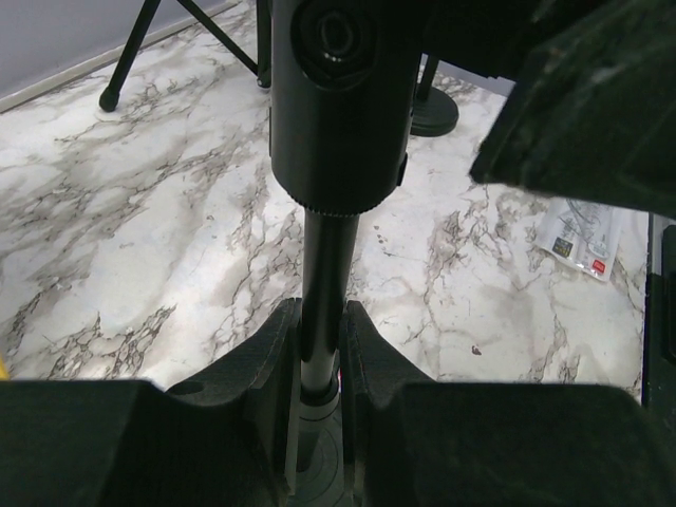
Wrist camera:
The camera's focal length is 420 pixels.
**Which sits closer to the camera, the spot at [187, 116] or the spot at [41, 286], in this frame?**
Should be the spot at [41, 286].

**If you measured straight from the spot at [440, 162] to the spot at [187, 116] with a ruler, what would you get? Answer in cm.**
That's roughly 31.6 cm.

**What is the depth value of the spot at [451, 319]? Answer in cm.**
I'd say 37.1 cm.

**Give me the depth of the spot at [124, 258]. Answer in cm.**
36.4 cm.

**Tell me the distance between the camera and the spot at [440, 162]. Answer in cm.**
About 51.4 cm from the camera.

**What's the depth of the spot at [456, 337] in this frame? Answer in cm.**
About 36.0 cm.

